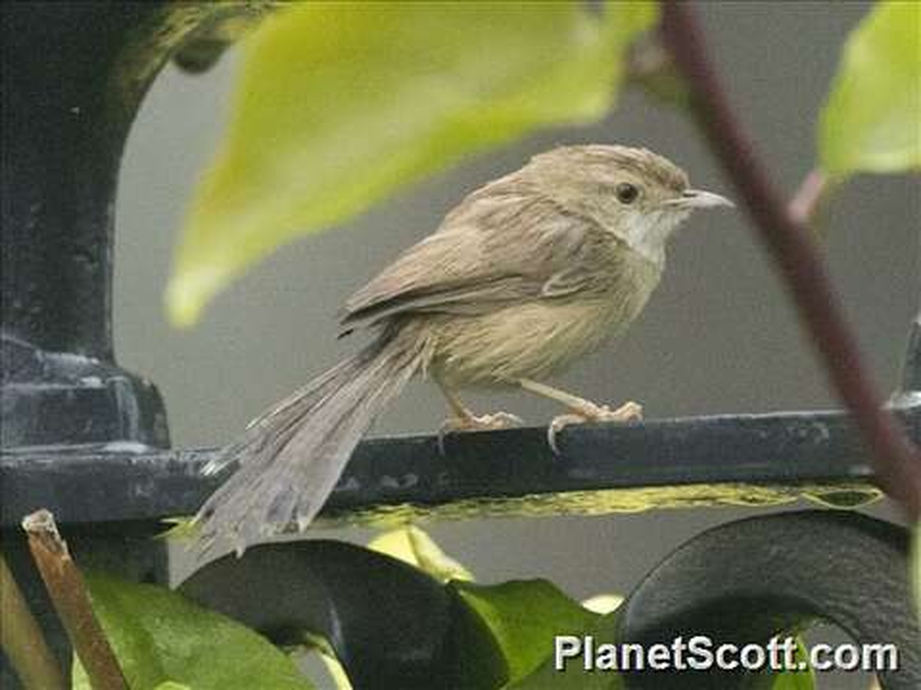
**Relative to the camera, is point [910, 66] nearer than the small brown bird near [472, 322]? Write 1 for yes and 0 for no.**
1

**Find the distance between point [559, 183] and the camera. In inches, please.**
around 21.7 in

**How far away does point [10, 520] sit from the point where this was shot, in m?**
around 0.394 m

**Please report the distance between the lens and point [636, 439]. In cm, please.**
around 35.6 cm

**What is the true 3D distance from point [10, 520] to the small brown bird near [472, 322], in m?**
around 0.125 m

